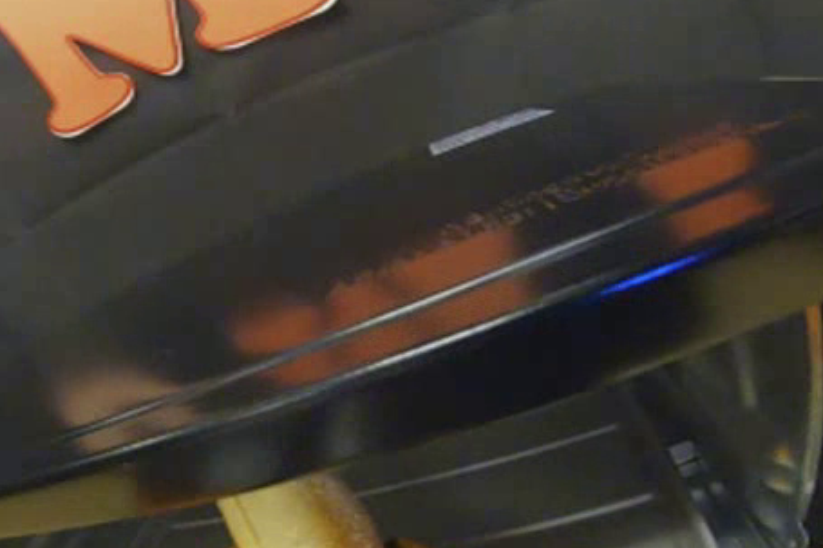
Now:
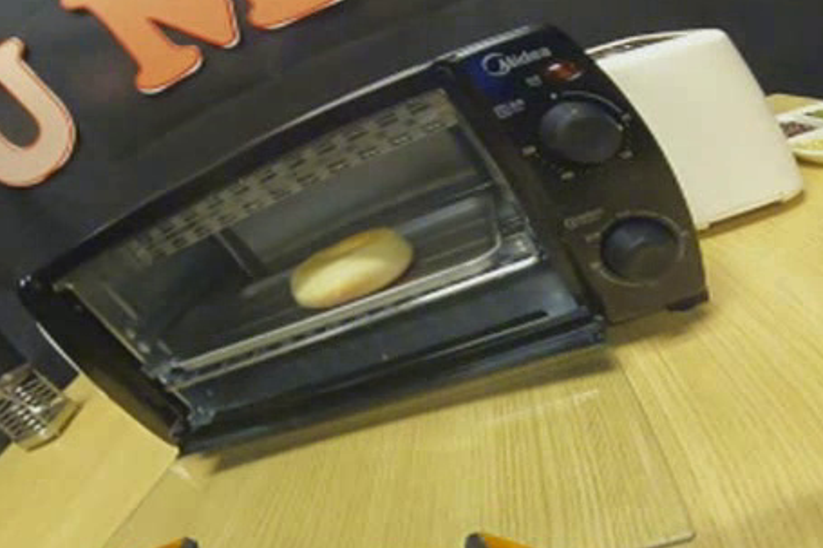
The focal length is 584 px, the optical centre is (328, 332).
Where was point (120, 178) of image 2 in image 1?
[37, 245]
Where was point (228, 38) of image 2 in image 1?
[169, 63]
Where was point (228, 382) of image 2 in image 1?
out of view
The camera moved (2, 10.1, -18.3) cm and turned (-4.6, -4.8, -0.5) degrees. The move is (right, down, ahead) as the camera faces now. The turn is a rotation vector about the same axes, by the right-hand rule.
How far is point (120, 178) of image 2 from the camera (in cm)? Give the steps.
Same point in image 1: (37, 245)
Lens distortion: too large to triangulate
Depth ≈ 83.7 cm
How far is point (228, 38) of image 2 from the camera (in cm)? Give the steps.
Same point in image 1: (169, 63)
Lens distortion: too large to triangulate
Depth ≈ 67.6 cm
